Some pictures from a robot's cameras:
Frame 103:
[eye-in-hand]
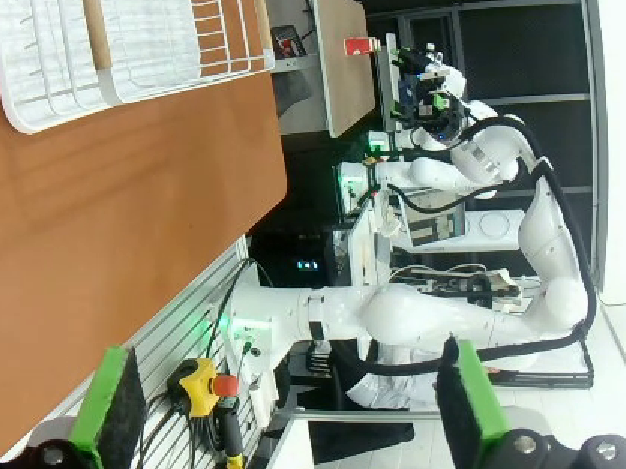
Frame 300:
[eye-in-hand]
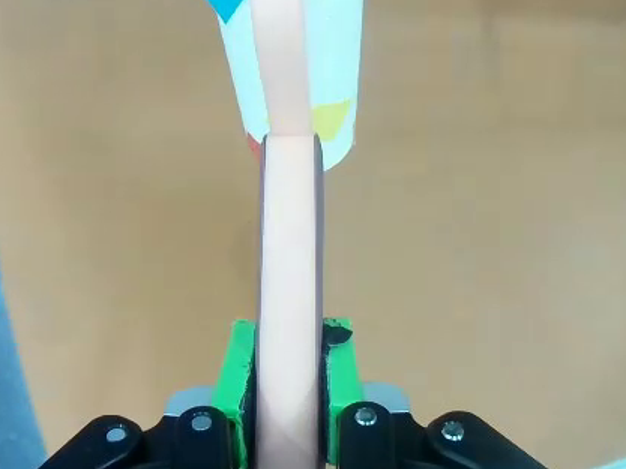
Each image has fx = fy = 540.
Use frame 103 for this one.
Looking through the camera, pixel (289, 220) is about 2.4m away.
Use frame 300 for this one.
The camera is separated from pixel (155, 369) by 0.4m.
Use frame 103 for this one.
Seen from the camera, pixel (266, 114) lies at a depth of 1.1m.
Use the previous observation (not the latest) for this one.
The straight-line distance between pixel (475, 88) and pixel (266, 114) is 4.0m.
